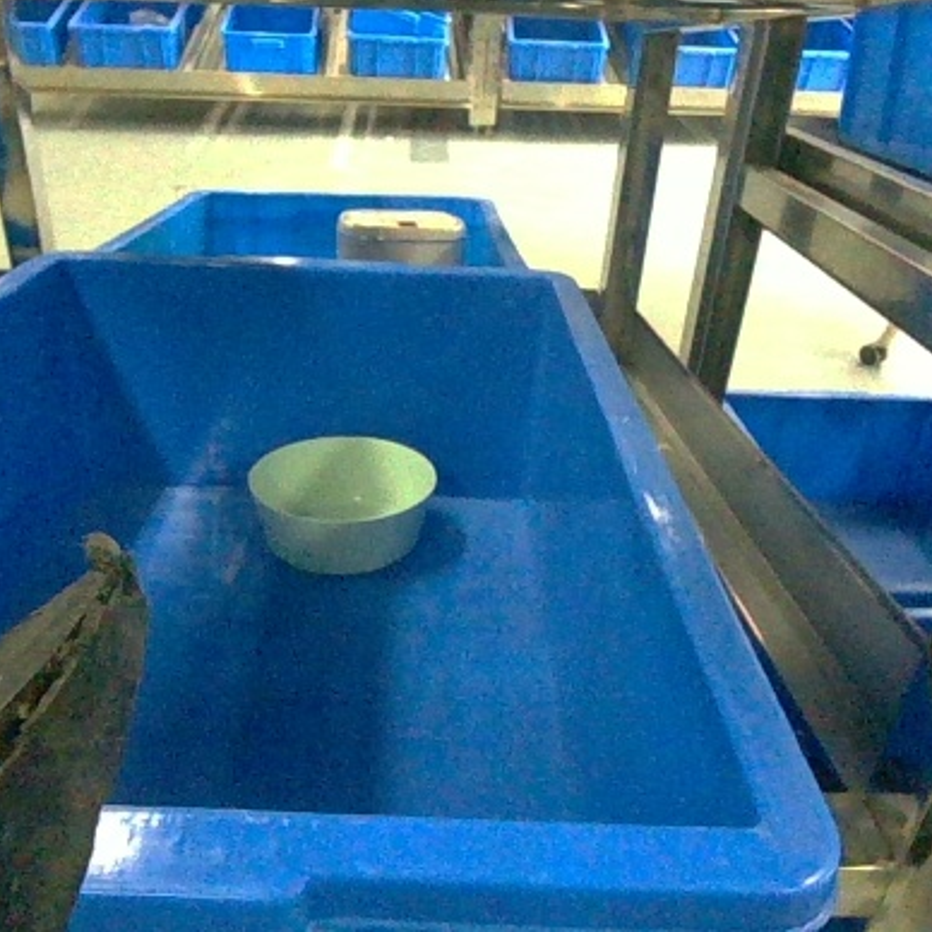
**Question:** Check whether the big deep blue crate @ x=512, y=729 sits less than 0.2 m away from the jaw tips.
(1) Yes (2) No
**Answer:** (2) No

